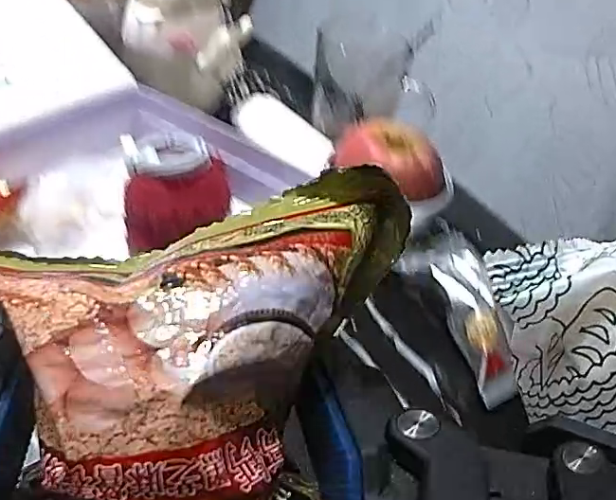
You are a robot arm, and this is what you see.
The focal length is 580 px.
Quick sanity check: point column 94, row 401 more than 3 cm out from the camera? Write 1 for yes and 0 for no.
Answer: 1
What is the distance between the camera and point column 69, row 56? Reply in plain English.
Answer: 43.7 cm, roughly.
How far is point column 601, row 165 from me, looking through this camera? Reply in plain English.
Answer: The depth is 53.7 cm.
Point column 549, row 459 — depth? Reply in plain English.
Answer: Somewhere near 8.6 cm.
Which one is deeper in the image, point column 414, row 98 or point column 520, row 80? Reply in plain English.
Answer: Point column 520, row 80, it's more distant.
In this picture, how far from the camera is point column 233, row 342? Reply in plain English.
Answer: Roughly 7.7 cm.
